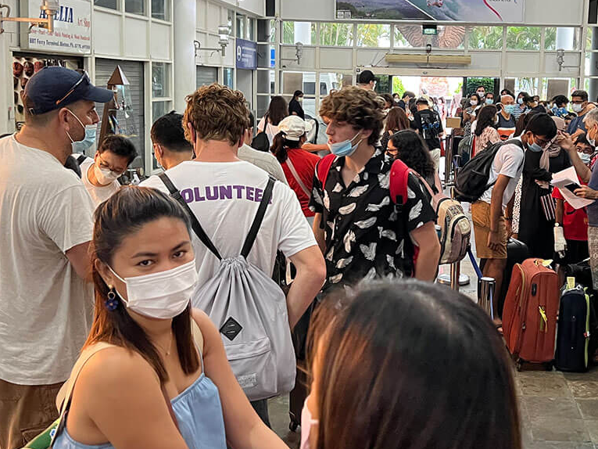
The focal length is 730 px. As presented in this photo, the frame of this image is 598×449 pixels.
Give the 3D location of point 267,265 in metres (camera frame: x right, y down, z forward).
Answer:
(-0.11, 0.15, 2.73)

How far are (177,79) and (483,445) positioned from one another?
15136mm

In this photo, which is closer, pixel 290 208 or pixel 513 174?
pixel 290 208

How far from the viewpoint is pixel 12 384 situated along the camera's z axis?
8.82 feet

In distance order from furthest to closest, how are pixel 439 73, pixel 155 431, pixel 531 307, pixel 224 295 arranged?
1. pixel 439 73
2. pixel 531 307
3. pixel 224 295
4. pixel 155 431

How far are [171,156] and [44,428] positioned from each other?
164 cm

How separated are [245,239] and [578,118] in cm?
803

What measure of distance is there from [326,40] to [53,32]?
1268 cm

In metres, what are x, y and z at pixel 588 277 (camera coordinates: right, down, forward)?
(2.18, 0.40, 5.32)

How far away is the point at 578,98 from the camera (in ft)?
38.5

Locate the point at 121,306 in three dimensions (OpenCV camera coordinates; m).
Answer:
(-0.38, 0.18, 1.66)

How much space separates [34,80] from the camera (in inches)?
106

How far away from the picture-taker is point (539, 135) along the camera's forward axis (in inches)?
216

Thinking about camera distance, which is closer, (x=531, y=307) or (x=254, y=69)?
(x=531, y=307)

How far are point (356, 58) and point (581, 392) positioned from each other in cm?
1758

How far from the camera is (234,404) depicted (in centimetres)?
181

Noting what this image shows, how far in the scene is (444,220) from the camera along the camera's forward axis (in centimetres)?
476

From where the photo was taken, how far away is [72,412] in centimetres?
157

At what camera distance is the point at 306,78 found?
21771 mm

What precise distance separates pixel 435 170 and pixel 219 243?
12.1 feet

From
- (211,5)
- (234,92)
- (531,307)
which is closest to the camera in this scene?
(234,92)

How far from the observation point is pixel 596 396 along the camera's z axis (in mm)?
4652

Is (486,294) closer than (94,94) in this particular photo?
No
